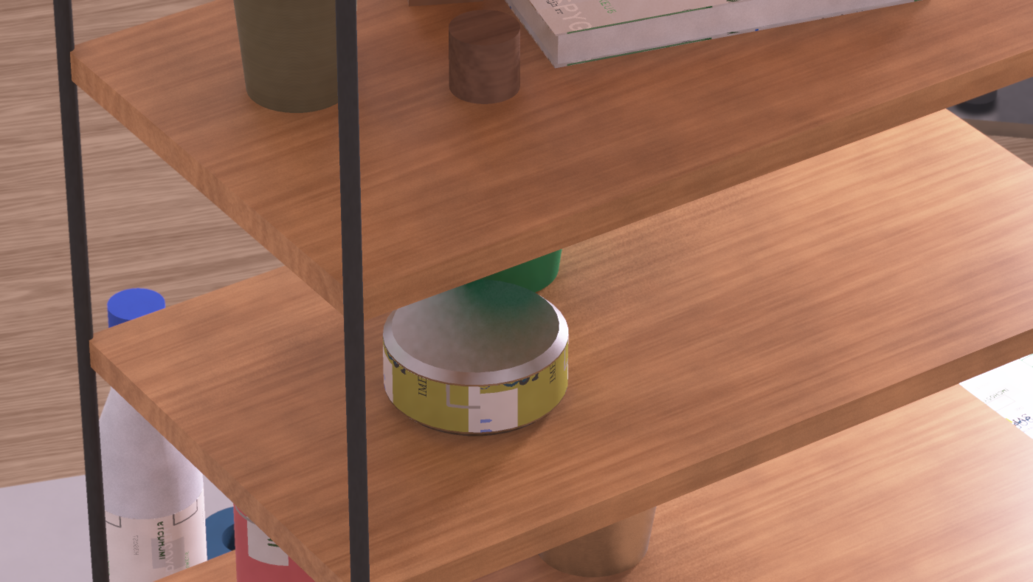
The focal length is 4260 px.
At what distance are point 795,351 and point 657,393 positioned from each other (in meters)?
0.07

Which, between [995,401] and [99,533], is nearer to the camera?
[99,533]

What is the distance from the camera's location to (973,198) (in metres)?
2.11

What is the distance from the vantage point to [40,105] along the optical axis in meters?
4.31

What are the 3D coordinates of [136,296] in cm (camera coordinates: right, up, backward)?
(-19.8, -0.3, -221.0)

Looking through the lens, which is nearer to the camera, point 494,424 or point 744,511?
point 494,424

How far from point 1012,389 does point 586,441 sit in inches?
24.49

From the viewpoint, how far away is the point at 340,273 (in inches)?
69.36

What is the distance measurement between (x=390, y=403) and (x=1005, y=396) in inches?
25.03

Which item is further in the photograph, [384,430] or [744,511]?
[744,511]

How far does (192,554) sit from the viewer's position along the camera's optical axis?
2271mm

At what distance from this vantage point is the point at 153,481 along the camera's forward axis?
2.23m

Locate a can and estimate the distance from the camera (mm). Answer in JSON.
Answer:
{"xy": [477, 359], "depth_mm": 1925}

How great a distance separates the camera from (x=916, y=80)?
1.89 metres

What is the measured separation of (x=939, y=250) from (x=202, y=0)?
250.4 cm

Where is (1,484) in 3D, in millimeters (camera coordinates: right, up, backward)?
(-456, -171, -3765)

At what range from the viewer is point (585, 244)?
6.792 ft

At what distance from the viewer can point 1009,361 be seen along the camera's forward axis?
2011mm
